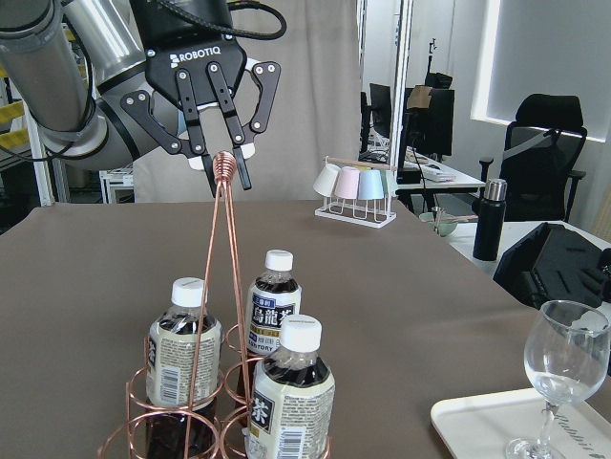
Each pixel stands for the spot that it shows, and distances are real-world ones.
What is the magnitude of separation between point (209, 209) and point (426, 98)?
4.578 feet

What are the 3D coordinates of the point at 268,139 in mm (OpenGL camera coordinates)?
(-177, 415, -2064)

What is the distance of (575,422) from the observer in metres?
0.578

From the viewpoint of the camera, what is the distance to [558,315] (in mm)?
470

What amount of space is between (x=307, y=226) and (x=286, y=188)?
0.874 m

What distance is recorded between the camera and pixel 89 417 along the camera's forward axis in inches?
22.50

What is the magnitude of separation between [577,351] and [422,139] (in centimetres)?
203.9

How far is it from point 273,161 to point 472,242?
101.2 cm

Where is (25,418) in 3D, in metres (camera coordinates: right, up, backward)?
(-0.363, -0.245, -0.566)

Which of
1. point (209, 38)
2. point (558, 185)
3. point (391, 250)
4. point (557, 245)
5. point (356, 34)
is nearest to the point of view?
point (209, 38)

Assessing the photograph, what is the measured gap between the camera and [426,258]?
1.090 metres

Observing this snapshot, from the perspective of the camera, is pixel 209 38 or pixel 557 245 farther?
pixel 557 245

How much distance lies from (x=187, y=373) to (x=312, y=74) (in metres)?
1.793

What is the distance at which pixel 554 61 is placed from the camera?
344.7 cm

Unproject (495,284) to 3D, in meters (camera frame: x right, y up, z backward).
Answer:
(0.409, -0.122, -0.958)

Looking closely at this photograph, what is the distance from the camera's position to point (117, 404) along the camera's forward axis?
0.593 meters

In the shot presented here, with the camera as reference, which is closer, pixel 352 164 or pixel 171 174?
pixel 352 164

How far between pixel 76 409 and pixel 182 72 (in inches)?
18.80

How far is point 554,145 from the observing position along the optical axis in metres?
3.042

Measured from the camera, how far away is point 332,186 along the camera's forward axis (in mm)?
1338

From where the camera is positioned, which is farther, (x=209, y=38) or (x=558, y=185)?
(x=558, y=185)

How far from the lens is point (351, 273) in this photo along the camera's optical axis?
0.999m

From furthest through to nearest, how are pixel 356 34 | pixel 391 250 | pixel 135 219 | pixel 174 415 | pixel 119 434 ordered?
pixel 356 34
pixel 135 219
pixel 391 250
pixel 119 434
pixel 174 415
